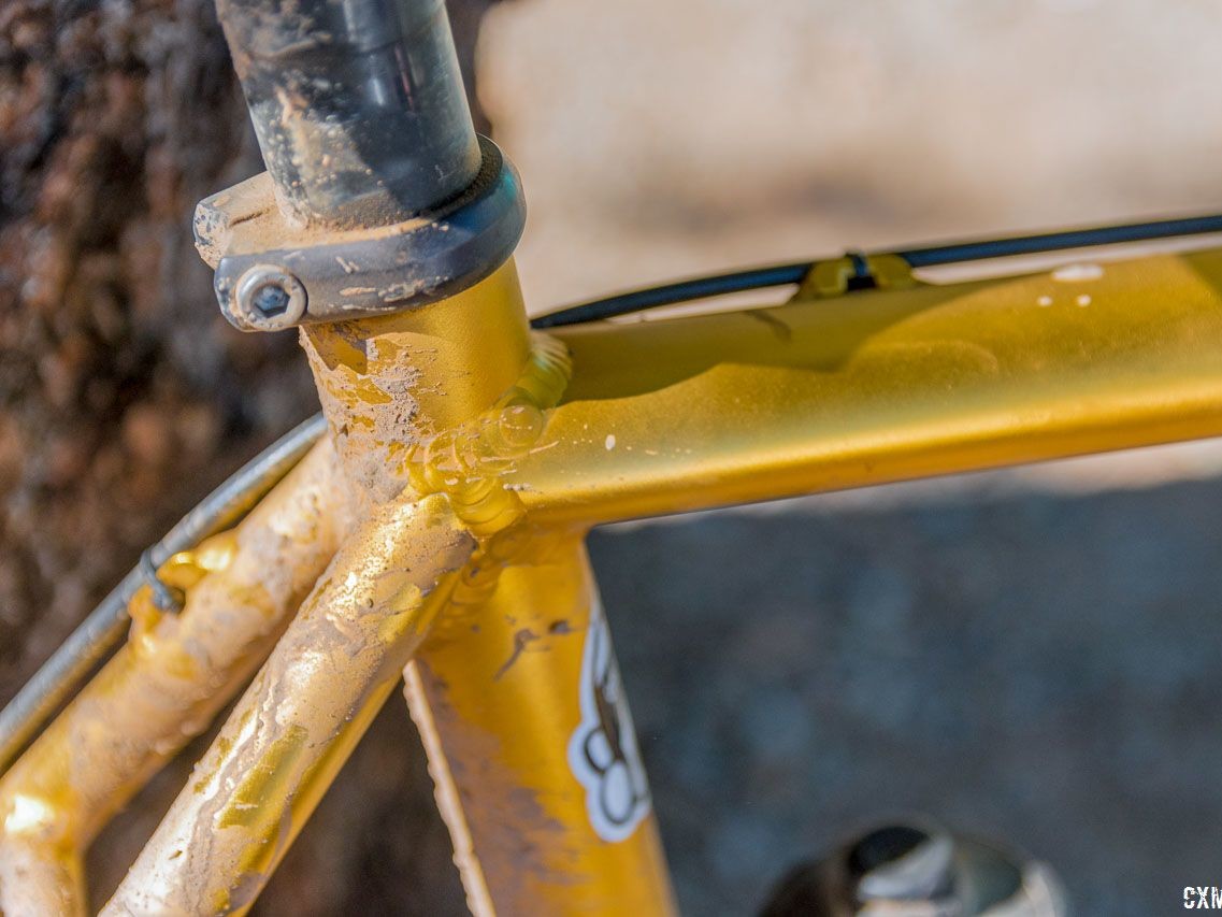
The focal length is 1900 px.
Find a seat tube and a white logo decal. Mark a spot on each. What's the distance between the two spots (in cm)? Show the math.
Seat tube: at (538, 746), depth ≈ 25.9 cm
White logo decal: at (607, 742), depth ≈ 26.7 cm
Difference in the image plane ≈ 0.9 cm
Depth difference = 26.7 - 25.9 = 0.8 cm
Distance = sqrt(difference in the image plane^2 + depth difference^2) = sqrt(0.9^2 + 0.8^2) = 1.2 cm
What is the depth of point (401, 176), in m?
0.216
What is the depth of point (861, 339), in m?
0.241
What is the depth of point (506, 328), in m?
0.235
